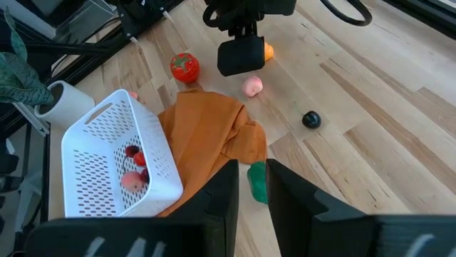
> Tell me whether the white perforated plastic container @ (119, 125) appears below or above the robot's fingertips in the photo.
above
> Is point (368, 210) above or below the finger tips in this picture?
below
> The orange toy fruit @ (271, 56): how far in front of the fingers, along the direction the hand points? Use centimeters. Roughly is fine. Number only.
32
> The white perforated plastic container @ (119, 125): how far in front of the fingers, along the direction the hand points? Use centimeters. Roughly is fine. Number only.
30
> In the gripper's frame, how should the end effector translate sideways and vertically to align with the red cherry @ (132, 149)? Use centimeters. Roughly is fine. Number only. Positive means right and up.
[-19, -12]
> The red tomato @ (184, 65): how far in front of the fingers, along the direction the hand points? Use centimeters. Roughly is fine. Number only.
34
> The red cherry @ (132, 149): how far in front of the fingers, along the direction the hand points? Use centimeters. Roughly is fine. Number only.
27
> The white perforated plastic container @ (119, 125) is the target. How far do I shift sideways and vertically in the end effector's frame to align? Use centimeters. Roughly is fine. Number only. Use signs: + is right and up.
[-22, -9]
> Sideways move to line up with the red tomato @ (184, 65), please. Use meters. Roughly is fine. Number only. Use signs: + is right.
-0.10
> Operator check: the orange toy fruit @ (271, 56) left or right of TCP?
right
